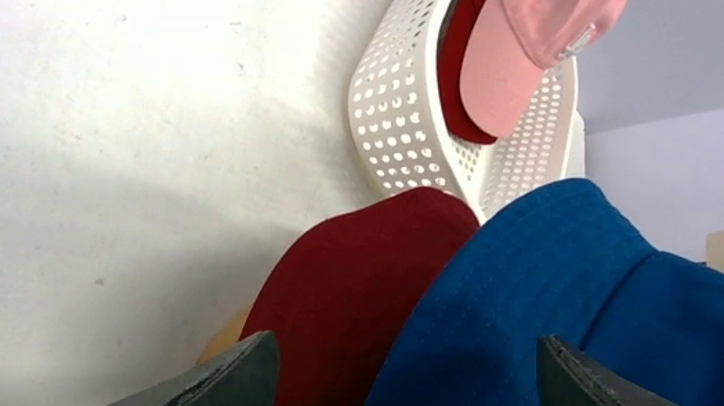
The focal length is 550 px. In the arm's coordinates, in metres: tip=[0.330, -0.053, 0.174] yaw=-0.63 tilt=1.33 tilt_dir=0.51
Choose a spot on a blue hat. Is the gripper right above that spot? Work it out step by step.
Blue hat: pixel (464, 372)
Where the gripper would land: (96, 355)
Error right in the image ≈ 0.021 m
Error up in the image ≈ -0.007 m
Image right, in the arm's axes = (cos(yaw), sin(yaw)) = (cos(-0.63), sin(-0.63)) = (0.808, -0.589)
Image up, in the arm's axes = (-sin(yaw), cos(yaw)) = (0.589, 0.808)
Move = error right × image right + error up × image up = 0.021 × (0.808, -0.589) + (-0.007) × (0.589, 0.808) = (0.013, -0.018) m
New position = tip + move = (0.330, -0.053) + (0.013, -0.018) = (0.343, -0.071) m
Length of the move = √(0.013² + (-0.018)²) = 0.022 m
Lined up (within 0.02 m)? 0.022 ≥ 0.02, so no
